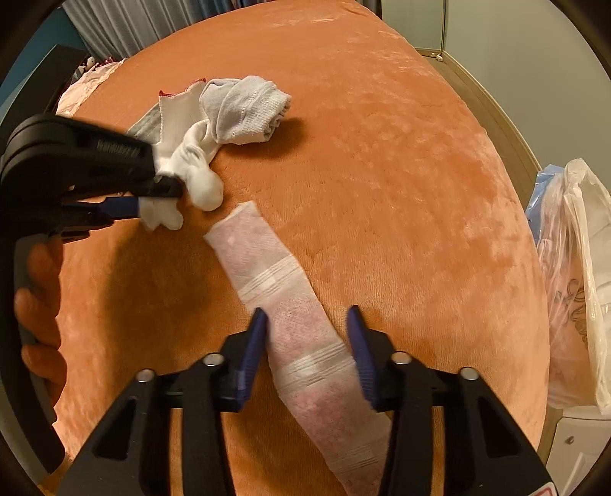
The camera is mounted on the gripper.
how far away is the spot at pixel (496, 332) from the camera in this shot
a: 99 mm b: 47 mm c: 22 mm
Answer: a: 99 mm
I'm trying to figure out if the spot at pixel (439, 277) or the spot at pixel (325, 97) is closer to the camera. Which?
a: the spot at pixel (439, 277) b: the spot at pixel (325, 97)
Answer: a: the spot at pixel (439, 277)
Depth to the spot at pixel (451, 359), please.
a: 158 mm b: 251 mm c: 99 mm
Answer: c: 99 mm
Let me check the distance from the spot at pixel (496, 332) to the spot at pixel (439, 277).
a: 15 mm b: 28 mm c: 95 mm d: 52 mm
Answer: d: 52 mm
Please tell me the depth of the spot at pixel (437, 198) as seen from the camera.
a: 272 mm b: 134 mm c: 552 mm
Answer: b: 134 mm
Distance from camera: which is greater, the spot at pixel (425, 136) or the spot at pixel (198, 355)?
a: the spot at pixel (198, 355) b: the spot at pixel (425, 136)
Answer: b: the spot at pixel (425, 136)
